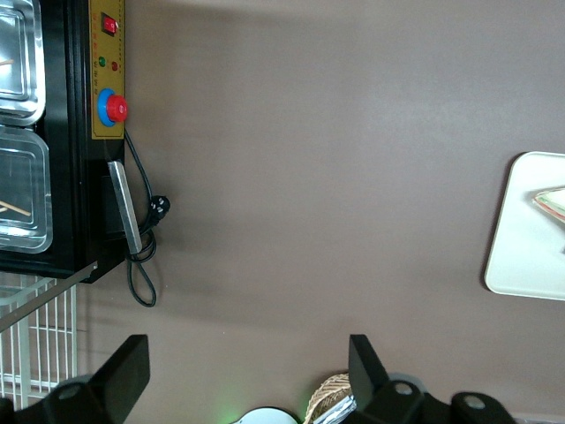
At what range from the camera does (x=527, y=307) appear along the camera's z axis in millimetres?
609

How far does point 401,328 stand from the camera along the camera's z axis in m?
0.630

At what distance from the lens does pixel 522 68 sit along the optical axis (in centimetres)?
52.3

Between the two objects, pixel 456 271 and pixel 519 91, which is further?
pixel 456 271

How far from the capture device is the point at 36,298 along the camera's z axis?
1.384ft

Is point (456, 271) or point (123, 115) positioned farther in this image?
point (456, 271)

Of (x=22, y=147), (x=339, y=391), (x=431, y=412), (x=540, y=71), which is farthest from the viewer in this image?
(x=339, y=391)

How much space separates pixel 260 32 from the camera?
0.534 meters

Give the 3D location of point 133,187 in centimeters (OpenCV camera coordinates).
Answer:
(-26.5, -5.1, 59.9)

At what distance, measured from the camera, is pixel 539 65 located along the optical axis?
0.521 metres

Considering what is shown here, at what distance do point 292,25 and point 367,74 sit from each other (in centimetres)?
14.0

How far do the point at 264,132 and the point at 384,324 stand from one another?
40.6 centimetres

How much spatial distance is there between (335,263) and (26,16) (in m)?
0.561

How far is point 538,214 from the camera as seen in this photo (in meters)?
0.566

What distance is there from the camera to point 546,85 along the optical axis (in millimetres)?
526

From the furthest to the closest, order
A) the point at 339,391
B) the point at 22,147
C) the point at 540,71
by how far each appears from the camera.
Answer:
the point at 339,391
the point at 540,71
the point at 22,147

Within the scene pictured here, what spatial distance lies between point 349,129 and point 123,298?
0.524 metres

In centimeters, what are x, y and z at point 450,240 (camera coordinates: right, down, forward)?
(28.7, 4.2, 59.0)

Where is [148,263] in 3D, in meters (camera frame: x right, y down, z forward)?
(-0.255, 0.088, 0.639)

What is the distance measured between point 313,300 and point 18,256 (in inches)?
18.57

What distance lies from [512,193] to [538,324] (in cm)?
25.4

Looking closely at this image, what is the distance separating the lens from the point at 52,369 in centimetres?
69.8
